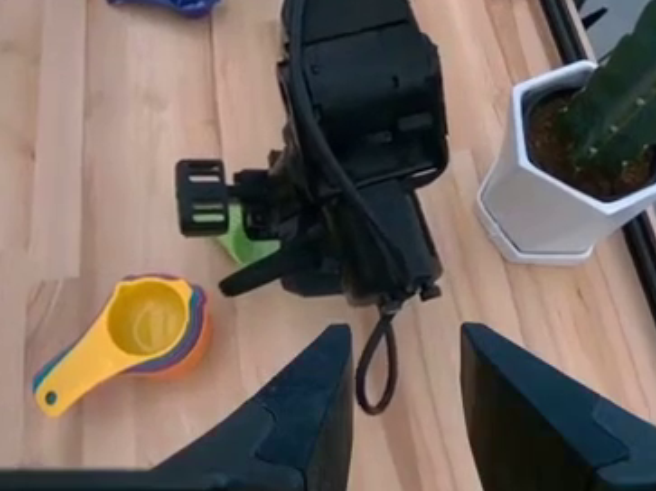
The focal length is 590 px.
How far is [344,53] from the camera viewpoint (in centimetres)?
28.8

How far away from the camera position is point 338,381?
0.080 m

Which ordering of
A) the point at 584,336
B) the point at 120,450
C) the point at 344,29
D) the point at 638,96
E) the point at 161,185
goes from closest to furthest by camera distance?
the point at 344,29, the point at 638,96, the point at 120,450, the point at 584,336, the point at 161,185

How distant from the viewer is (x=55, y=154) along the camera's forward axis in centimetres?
59.8

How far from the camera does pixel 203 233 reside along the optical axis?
42.8 centimetres

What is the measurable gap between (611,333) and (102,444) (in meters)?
0.466

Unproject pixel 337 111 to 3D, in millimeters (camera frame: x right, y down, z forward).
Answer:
(5, -67, 293)

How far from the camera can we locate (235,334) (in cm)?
53.2

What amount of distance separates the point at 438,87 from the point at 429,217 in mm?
288

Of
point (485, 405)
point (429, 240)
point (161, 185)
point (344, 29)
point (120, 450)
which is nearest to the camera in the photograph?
point (485, 405)

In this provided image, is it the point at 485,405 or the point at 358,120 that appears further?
the point at 358,120

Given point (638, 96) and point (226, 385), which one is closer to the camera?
point (638, 96)

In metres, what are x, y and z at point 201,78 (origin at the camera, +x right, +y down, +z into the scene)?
(-0.136, -0.180, 0.639)

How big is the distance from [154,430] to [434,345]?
9.99 inches

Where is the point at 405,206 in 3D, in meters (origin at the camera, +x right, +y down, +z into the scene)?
(0.044, -0.022, 0.330)

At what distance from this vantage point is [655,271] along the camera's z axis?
0.549m

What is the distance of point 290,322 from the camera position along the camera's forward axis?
53.7cm

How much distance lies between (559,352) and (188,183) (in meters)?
0.362

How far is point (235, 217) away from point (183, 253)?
0.295 ft

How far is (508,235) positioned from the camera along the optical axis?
0.546 meters

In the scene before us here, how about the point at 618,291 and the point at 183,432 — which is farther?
the point at 618,291

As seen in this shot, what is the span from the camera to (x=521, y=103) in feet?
1.558

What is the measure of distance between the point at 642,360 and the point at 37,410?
21.29 inches
